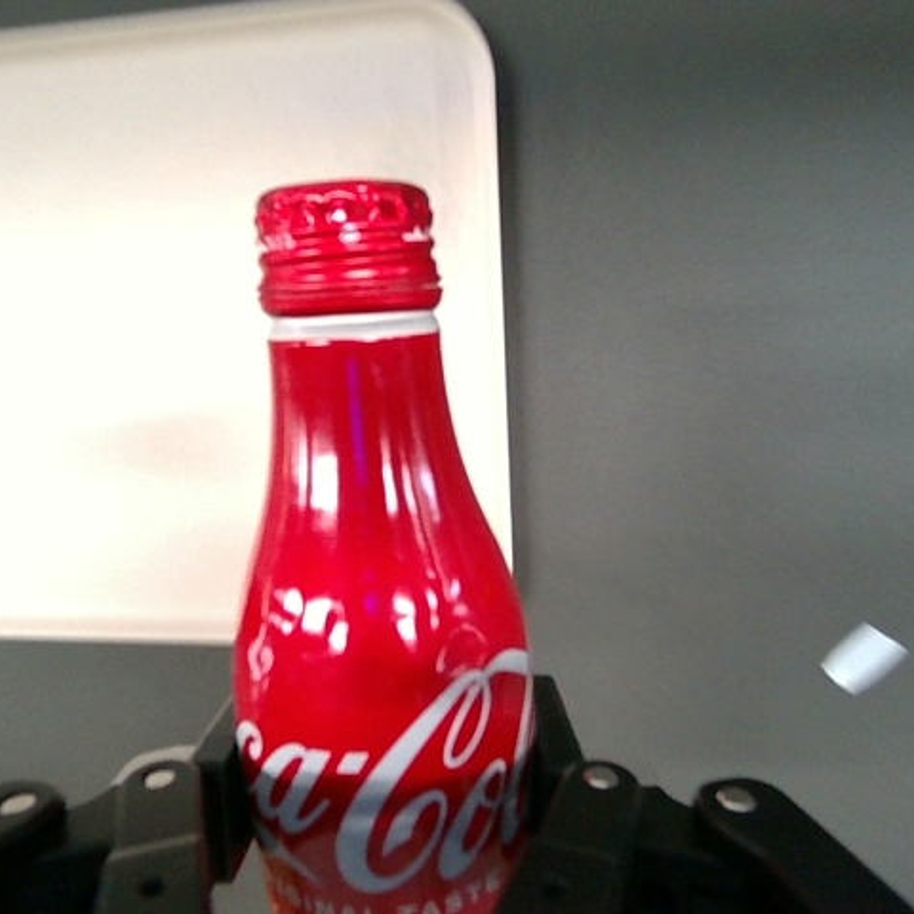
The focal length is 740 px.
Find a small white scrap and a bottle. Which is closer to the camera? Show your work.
Small white scrap: at (859, 659), depth ~ 31.1 cm
Bottle: at (372, 591), depth ~ 9.8 cm
Compare the depths: 9.8 < 31.1
Closer: bottle
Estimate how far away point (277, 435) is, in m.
0.10
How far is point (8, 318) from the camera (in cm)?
32.6
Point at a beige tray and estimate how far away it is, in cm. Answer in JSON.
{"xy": [46, 343], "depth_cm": 32.7}
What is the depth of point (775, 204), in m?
0.28
